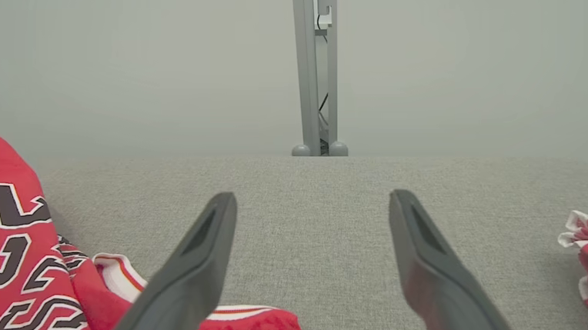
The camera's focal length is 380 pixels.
1. Where along the depth axis is point (x=375, y=278), counting from the camera?
28.1 cm
2. Depth comparison between point (x=272, y=239) and point (x=560, y=75): which is farther?
point (x=560, y=75)
3. Check whether the distance from the camera to point (x=532, y=220) exceeds 18 cm. Reply YES or NO.
YES
4. Distance of point (x=368, y=294) from the lens?
26.8 cm
5. How much distance separates the camera from point (x=128, y=110)?
78.0 cm
6. How far back from the lens is point (x=103, y=101)?
77.3 cm
7. What is the distance between point (x=368, y=294) and point (x=375, y=278), measured point to point?
1.7 cm
